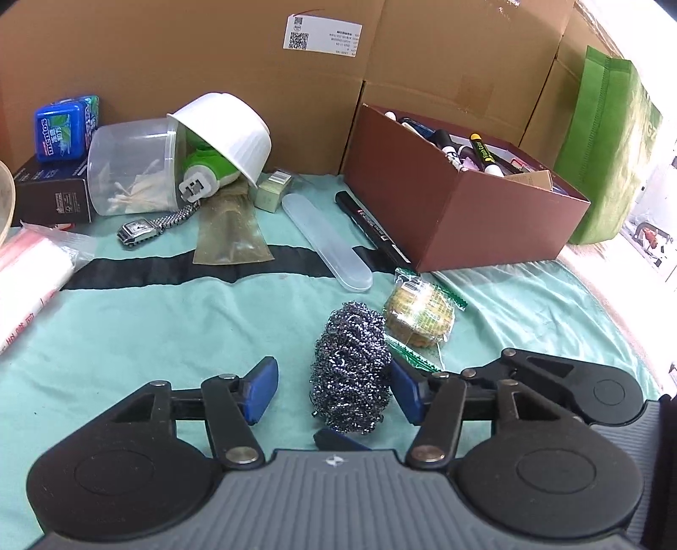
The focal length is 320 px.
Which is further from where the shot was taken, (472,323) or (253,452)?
(472,323)

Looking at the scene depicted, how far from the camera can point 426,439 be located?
6.4 cm

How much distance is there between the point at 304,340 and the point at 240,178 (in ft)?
0.637

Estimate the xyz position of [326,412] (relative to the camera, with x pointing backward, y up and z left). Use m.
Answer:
(-0.136, -0.058, 0.004)

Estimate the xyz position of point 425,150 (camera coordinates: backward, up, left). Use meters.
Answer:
(-0.244, 0.117, -0.078)

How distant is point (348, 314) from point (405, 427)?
0.248 feet

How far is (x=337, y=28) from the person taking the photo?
0.247m

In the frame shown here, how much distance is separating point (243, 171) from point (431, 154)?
0.518ft

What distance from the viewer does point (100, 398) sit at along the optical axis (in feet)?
0.432

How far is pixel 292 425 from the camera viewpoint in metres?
0.154

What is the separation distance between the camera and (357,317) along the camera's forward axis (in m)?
0.161

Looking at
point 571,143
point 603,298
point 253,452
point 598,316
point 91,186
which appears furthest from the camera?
point 571,143

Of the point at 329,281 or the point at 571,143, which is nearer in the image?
the point at 329,281

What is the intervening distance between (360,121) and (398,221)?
0.142m

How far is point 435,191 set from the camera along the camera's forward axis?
0.242 metres

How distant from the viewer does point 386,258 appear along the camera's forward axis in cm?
28.2

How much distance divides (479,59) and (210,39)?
34.2 centimetres

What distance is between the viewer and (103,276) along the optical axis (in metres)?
0.191

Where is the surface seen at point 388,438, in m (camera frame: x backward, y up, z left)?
(-0.159, -0.084, -0.030)

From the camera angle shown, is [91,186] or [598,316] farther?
[598,316]

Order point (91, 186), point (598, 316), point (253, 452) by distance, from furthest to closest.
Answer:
point (598, 316) → point (91, 186) → point (253, 452)

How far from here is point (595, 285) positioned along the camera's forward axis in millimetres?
367

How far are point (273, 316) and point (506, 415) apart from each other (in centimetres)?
16.2
